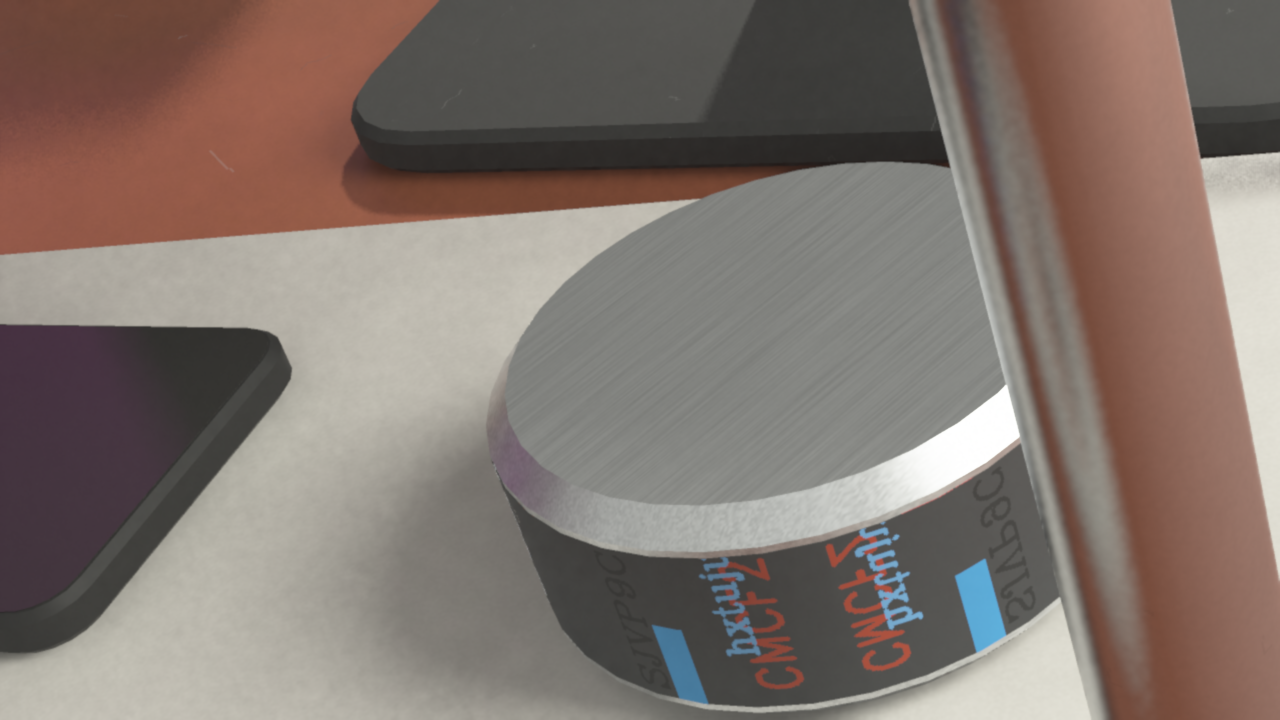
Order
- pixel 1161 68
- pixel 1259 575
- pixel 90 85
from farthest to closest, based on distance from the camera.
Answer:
1. pixel 90 85
2. pixel 1259 575
3. pixel 1161 68

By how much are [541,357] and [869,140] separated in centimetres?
12.2

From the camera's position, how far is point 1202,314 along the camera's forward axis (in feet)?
0.662

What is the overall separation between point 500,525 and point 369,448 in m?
0.038

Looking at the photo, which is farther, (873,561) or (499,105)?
(499,105)

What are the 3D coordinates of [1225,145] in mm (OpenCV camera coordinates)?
(98, -36, 402)

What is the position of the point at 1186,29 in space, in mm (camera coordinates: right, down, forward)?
(96, -58, 424)

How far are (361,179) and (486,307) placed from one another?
87mm

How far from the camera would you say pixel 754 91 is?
452 millimetres

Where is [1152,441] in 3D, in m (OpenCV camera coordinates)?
(0.044, 0.007, 0.205)

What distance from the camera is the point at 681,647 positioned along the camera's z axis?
30.3cm

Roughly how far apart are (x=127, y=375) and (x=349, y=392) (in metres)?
0.041

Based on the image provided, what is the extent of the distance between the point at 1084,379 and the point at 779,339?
116 mm

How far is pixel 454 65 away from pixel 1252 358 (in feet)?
0.692

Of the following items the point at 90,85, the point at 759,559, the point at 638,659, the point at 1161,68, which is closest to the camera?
the point at 1161,68

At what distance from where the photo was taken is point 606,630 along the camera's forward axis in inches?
12.28

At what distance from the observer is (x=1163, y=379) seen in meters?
0.202

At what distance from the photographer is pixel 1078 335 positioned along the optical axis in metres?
0.200

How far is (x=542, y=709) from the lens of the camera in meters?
0.325

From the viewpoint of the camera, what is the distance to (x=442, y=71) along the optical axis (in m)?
0.500

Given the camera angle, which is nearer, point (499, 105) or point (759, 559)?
point (759, 559)

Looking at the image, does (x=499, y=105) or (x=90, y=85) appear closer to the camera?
(x=499, y=105)

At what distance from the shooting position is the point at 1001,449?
291 millimetres
